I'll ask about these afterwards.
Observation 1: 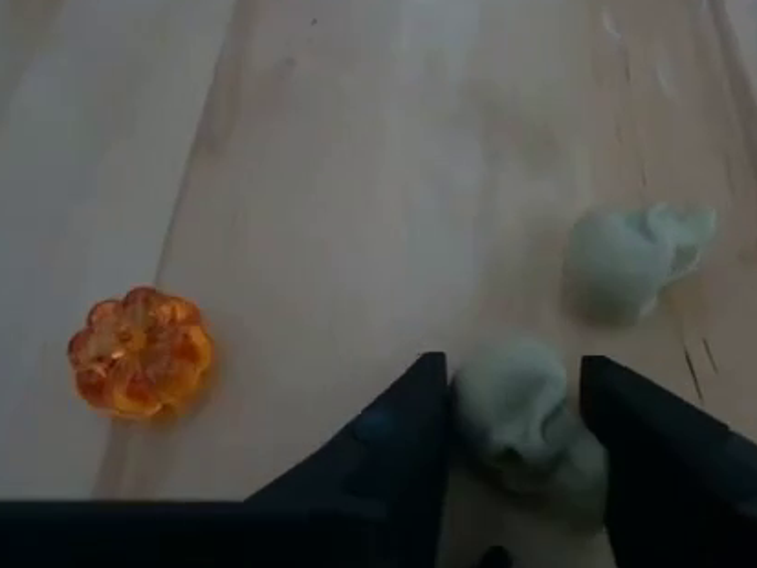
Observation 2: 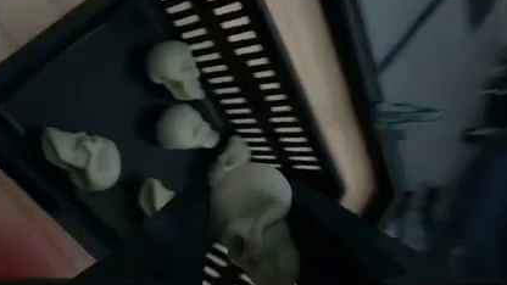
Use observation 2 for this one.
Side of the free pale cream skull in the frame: left.
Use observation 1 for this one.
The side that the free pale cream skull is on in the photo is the right.
